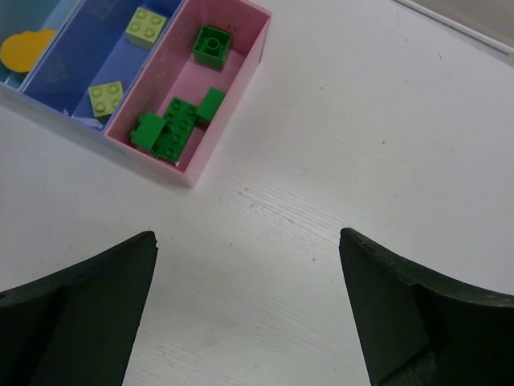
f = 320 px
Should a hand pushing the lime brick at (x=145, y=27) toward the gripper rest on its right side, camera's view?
no
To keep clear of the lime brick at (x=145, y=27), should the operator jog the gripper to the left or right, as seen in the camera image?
right
